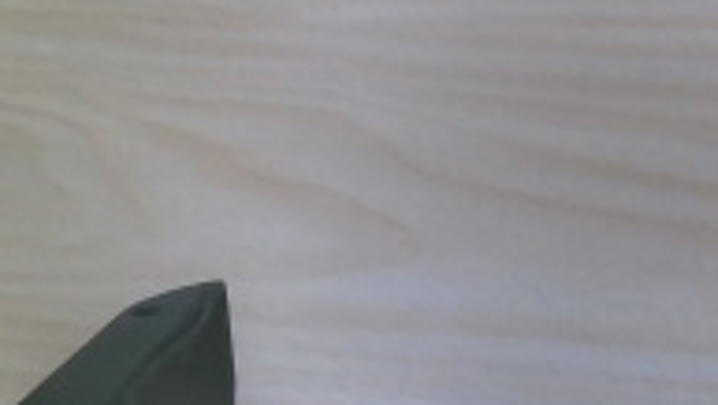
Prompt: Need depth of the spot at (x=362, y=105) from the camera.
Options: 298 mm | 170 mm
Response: 170 mm

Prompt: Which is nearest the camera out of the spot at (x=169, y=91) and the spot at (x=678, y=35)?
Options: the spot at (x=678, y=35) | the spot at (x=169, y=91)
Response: the spot at (x=678, y=35)

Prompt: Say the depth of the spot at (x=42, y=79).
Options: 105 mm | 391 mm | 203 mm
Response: 203 mm

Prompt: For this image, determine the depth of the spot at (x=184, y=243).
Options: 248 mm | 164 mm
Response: 164 mm

